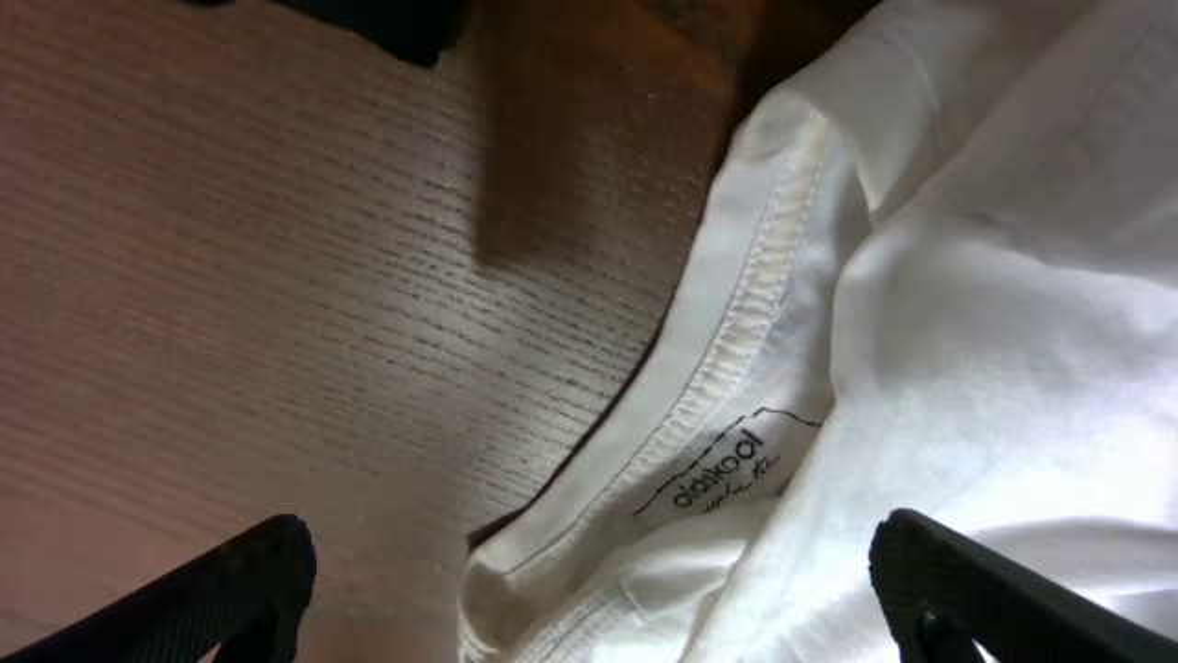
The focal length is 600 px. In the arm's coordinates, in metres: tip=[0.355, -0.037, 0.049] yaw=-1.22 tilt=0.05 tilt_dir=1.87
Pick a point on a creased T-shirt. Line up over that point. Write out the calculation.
Creased T-shirt: pixel (913, 360)
Spot straight below the gripper: (601, 362)
Gap right in the picture ≈ 0.059 m
Gap up in the picture ≈ 0.019 m
Picture right, in the arm's axes = (cos(yaw), sin(yaw)) = (cos(-1.22), sin(-1.22)) = (0.344, -0.939)
Picture up, in the arm's axes = (-sin(yaw), cos(yaw)) = (0.939, 0.344)
Move = gap right × picture right + gap up × picture up = 0.059 × (0.344, -0.939) + 0.019 × (0.939, 0.344) = (0.038, -0.049) m
Goal = tip + move = (0.355, -0.037) + (0.038, -0.049) = (0.393, -0.086) m
Distance to move = √(0.038² + (-0.049)²) = 0.062 m
Lined up to begin with (within 0.02 m)? 0.062 ≥ 0.02, so no
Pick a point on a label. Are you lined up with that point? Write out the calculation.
Label: pixel (742, 466)
Spot straight below the gripper: (601, 362)
Gap right in the picture ≈ 0.036 m
Gap up in the picture ≈ -0.026 m
Picture right, in the arm's axes = (cos(yaw), sin(yaw)) = (cos(-1.22), sin(-1.22)) = (0.344, -0.939)
Picture up, in the arm's axes = (-sin(yaw), cos(yaw)) = (0.939, 0.344)
Move = gap right × picture right + gap up × picture up = 0.036 × (0.344, -0.939) + (-0.026) × (0.939, 0.344) = (-0.012, -0.043) m
Goal = tip + move = (0.355, -0.037) + (-0.012, -0.043) = (0.343, -0.080) m
Distance to move = √((-0.012)² + (-0.043)²) = 0.045 m
Lined up (within 0.02 m)? 0.045 ≥ 0.02, so no
